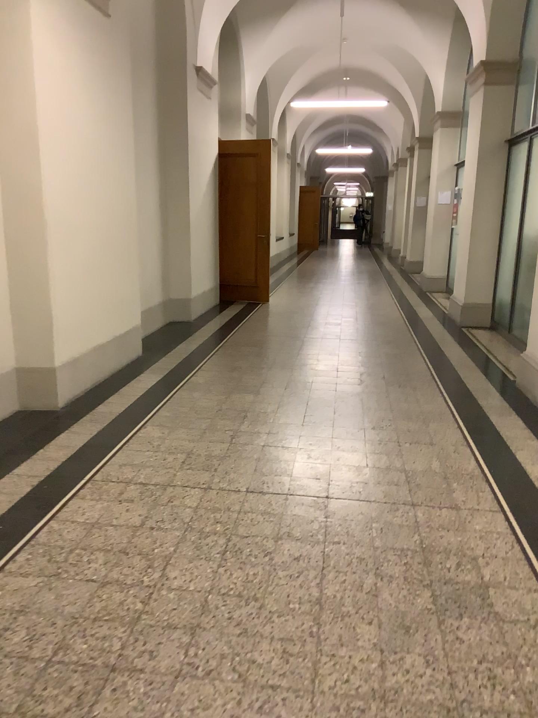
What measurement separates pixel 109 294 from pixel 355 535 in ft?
10.5

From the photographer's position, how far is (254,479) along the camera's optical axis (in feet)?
10.00

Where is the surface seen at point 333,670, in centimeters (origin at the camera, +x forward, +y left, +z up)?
(178, -20, -96)

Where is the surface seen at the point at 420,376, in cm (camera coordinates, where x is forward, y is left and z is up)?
(497, -127, -21)

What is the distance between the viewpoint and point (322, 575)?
7.39ft

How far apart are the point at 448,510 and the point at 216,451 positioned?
4.29ft

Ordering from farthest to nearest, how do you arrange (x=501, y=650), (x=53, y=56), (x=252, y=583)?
(x=53, y=56) > (x=252, y=583) > (x=501, y=650)

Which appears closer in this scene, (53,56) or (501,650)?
(501,650)

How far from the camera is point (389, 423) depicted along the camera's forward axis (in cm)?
389

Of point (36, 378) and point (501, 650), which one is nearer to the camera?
point (501, 650)

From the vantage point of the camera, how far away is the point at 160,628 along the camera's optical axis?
1941mm

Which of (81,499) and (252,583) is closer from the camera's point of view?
(252,583)

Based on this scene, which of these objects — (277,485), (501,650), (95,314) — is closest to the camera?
(501,650)

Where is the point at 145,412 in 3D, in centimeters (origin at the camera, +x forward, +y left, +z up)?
(398, 82, -41)

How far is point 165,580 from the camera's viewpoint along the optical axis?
219 centimetres

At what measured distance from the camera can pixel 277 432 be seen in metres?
3.71

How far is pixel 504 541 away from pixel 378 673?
1.02m

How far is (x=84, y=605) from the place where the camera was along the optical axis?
204 centimetres

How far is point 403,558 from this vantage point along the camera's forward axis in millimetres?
2371

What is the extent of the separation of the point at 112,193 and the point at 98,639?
3.78 metres

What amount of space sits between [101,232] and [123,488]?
96.1 inches

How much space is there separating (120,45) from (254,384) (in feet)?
9.99

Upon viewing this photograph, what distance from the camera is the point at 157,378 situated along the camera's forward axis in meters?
4.70
